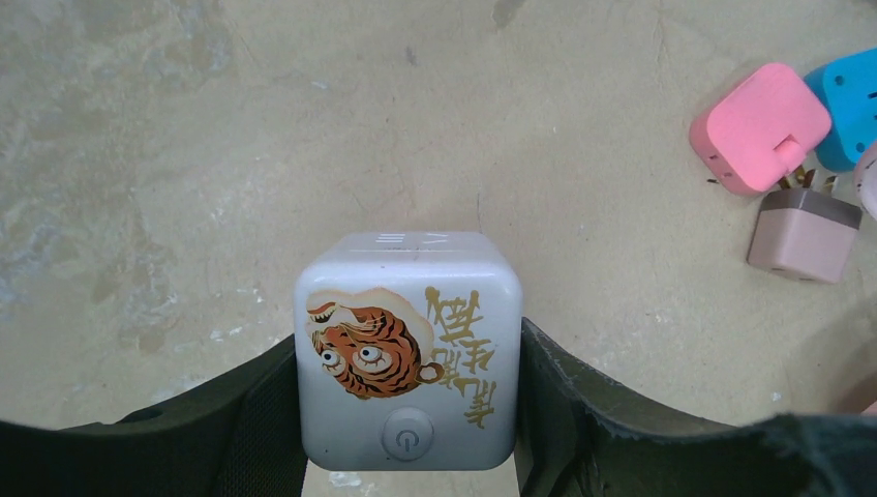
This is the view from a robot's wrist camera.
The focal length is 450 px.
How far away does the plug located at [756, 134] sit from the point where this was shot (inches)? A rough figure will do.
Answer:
The range from the camera to the plug located at [756, 134] is 10 inches.
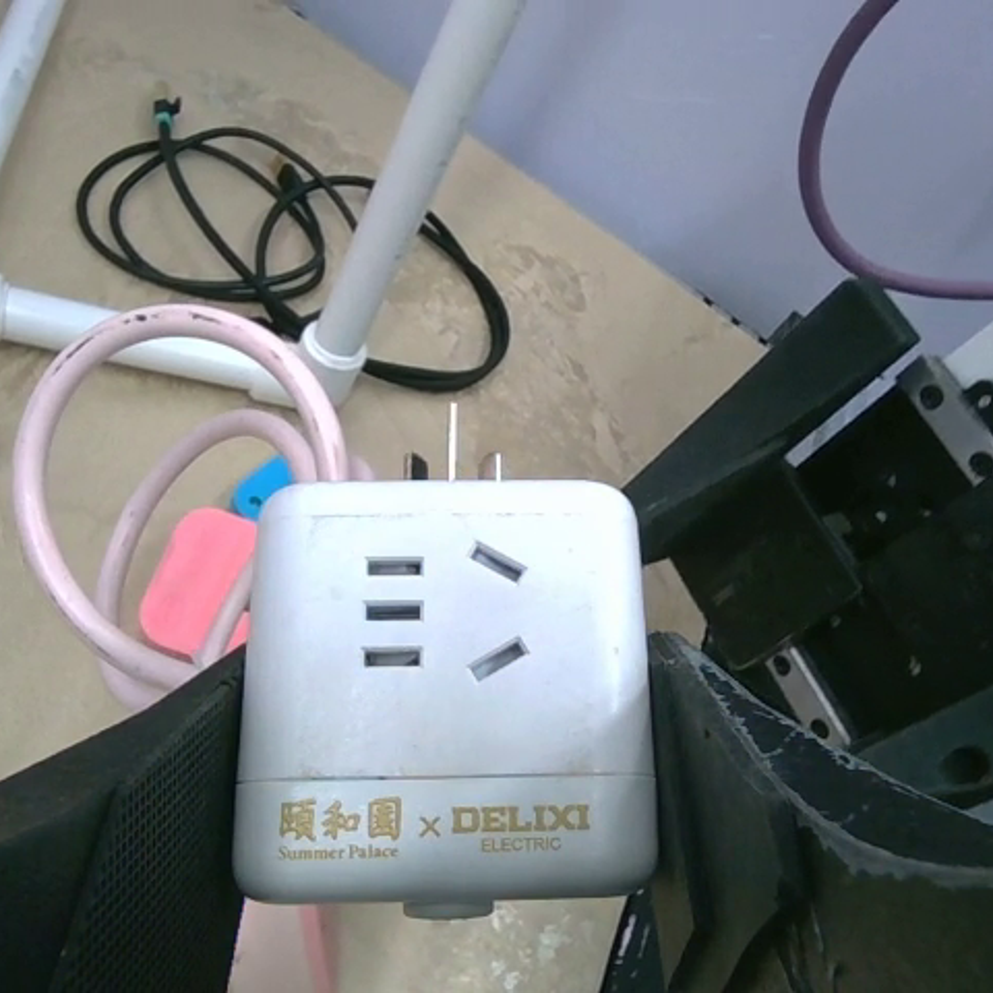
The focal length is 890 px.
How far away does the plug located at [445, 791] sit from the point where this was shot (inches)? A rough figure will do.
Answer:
The range from the camera to the plug located at [445, 791] is 4 inches.
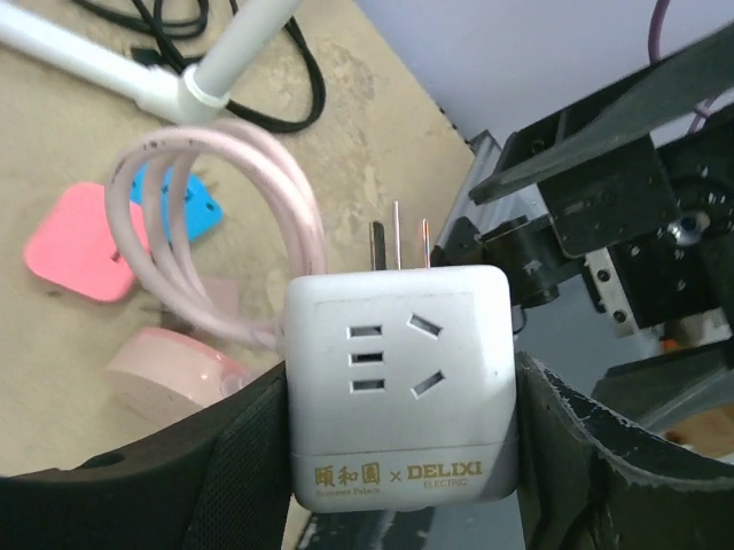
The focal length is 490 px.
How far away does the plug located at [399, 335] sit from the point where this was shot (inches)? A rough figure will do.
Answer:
The range from the camera to the plug located at [399, 335] is 5 inches.
